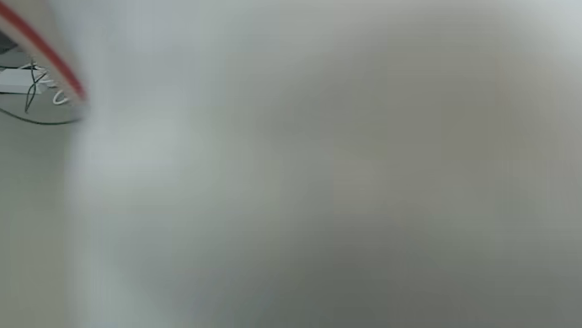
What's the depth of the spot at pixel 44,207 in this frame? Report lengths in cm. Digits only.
98.6
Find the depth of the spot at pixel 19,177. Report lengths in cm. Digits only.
109.1
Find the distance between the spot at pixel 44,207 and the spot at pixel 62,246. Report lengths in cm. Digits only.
14.8
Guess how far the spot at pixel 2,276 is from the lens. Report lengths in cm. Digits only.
86.7
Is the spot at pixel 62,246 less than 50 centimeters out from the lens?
no
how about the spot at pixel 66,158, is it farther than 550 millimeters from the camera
yes
